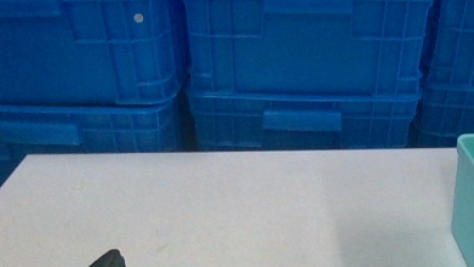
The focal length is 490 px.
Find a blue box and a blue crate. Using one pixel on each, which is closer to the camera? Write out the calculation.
Blue box: at (233, 121), depth ≈ 66.4 cm
Blue crate: at (61, 17), depth ≈ 54.4 cm
Comparison: 54.4 < 66.4
Closer to the camera: blue crate
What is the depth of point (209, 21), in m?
0.594
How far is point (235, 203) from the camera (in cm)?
52.6
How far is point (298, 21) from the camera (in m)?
0.591
